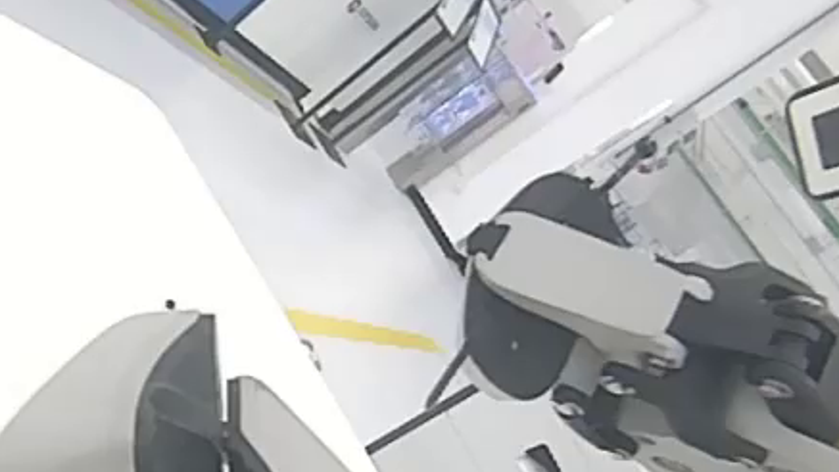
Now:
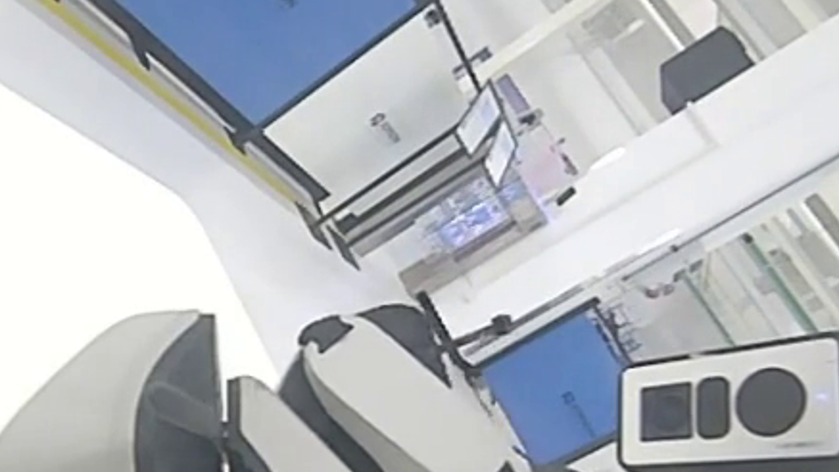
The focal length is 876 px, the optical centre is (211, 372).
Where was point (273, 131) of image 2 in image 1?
[246, 27]
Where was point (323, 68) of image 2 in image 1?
out of view
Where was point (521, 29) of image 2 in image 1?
out of view
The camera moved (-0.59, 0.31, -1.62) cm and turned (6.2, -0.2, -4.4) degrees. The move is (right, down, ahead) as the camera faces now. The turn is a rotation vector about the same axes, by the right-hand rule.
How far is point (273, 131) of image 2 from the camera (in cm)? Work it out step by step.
Same point in image 1: (246, 27)
Lens distortion: small
Corrected for the turn = (246, 27) rotated by (-6.2, 0.2, 4.4) degrees = (270, 136)
Shift in y = 136 − 131 = 5 px, too small to triangulate
Estimated depth ≈ 362.1 cm
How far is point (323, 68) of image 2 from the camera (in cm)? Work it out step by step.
Same point in image 1: out of view, so can't triangulate
Estimated depth ≈ 329.3 cm
